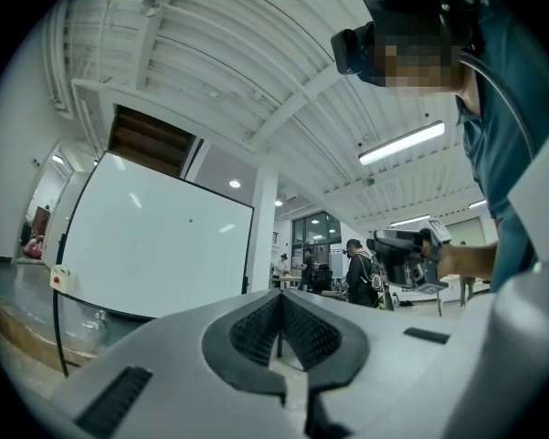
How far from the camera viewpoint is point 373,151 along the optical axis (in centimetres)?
128.7

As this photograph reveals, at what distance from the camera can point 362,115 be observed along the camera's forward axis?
1.229 meters

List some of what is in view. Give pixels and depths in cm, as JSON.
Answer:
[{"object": "whiteboard", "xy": [153, 241], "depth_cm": 63.3}]

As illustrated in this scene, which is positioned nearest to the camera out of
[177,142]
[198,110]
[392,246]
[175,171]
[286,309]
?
[286,309]

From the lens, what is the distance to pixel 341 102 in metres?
1.160

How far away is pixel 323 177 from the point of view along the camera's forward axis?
7.704ft

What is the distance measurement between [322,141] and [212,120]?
1412mm

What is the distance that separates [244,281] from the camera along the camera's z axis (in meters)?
0.926

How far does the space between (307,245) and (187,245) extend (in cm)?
412.0

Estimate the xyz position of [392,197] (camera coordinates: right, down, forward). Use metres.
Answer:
(2.663, -0.516, 2.530)

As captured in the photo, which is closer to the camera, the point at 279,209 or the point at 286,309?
the point at 286,309

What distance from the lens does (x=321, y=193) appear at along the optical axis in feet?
8.601

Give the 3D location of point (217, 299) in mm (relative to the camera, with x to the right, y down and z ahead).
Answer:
(-365, 511, 776)

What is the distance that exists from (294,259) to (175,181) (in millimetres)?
4130

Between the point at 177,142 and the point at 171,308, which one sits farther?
the point at 177,142

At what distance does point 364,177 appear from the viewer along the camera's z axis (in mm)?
2105

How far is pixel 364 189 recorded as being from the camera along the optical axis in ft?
7.186

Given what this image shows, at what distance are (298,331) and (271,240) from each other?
4.809 ft
